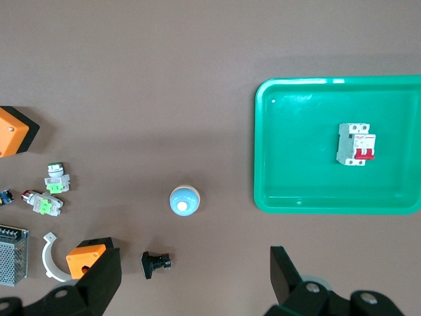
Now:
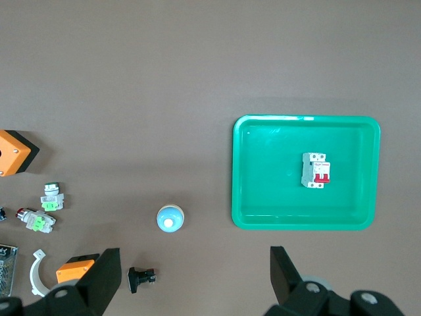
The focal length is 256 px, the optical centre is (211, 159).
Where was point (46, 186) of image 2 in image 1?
[49, 167]
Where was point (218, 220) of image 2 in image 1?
[239, 203]
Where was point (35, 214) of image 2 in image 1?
[41, 196]
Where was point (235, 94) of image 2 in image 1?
[257, 54]
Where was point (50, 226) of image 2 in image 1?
[58, 209]
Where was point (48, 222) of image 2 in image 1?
[55, 205]
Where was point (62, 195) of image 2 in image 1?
[67, 176]
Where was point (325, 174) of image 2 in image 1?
[368, 149]
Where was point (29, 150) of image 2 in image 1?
[27, 128]
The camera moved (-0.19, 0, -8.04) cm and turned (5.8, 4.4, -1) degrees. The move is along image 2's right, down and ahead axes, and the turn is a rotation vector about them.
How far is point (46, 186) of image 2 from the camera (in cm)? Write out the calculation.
Match in image 1: (49, 167)
Lens distortion: small
Without the rotation = (49, 167) rotated by (-5.8, -4.4, 1) degrees = (18, 191)
Shift in x = 18 - 46 = -28 px
Pixels from centre = 18 - 211 = -193 px
Depth = (focal length · move right - pixels from centre · move ahead) / shift = (256 · (-0.19) - (-193) · (-8.04)) / (-28) = (-48.64 - 1551.72) / (-28) = -1600.36 / (-28) = 57.2 cm
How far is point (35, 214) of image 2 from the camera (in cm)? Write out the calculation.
Match in image 1: (41, 196)
Lens distortion: small
Without the rotation = (41, 196) rotated by (-5.8, -4.4, 1) degrees = (6, 222)
Shift in x = 6 - 35 = -29 px
Pixels from centre = 6 - 211 = -205 px
Depth = (focal length · move right - pixels from centre · move ahead) / shift = (256 · (-0.19) - (-205) · (-8.04)) / (-29) = (-48.64 - 1648.2) / (-29) = -1696.84 / (-29) = 58.5 cm
